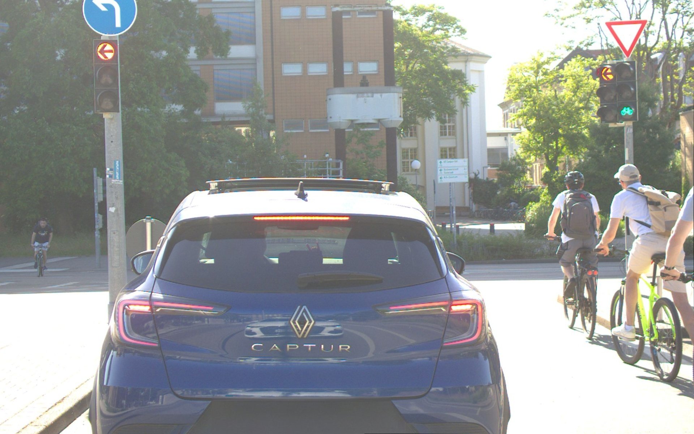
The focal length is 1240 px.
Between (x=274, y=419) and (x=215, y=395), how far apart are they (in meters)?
0.28

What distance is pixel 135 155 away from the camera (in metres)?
61.3

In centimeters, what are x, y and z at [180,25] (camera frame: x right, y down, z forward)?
(-738, -835, 5580)

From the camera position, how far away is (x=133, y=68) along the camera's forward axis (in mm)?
54266

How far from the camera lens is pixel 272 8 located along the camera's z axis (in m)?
79.4

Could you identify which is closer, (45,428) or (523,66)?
(45,428)

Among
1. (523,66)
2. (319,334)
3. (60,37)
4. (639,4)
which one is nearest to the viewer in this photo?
(319,334)

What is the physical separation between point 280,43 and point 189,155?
25.9 m

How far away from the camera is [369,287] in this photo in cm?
496

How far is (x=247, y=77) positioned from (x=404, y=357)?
7553cm

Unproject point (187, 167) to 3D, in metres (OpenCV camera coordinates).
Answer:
(-6.87, -1.94, 54.23)

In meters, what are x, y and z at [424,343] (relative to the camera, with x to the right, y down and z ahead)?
(0.32, 0.52, 4.91)

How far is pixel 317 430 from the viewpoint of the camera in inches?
192

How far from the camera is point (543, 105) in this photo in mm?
76045

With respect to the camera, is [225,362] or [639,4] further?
[639,4]

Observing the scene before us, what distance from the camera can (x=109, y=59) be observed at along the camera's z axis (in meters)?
53.6

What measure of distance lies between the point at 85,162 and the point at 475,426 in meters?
47.6

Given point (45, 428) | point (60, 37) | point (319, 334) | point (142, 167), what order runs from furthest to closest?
point (142, 167) > point (60, 37) > point (45, 428) > point (319, 334)

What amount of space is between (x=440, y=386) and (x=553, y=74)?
7563cm

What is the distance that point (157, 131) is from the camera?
52639mm

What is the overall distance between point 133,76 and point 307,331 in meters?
51.0

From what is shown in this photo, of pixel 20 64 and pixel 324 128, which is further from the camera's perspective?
pixel 324 128

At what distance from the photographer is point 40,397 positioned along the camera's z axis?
889 cm
